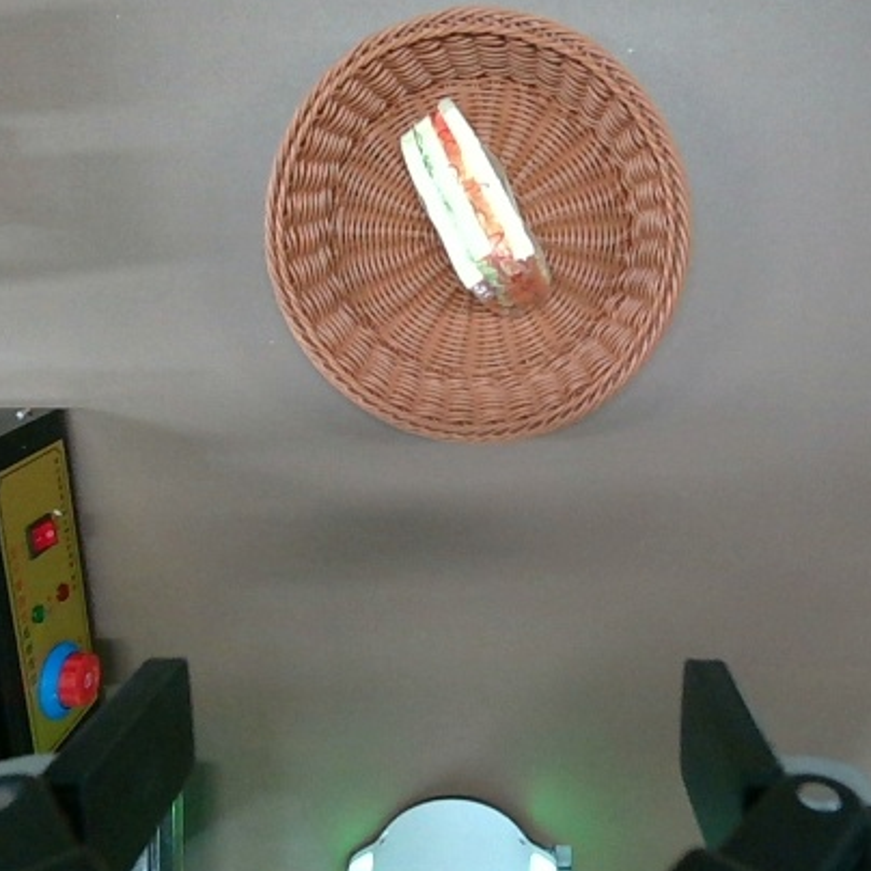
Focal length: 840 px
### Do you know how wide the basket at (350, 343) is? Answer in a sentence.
I'd put it at 29.0 centimeters.

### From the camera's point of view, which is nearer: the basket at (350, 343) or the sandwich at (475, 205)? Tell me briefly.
Going with the sandwich.

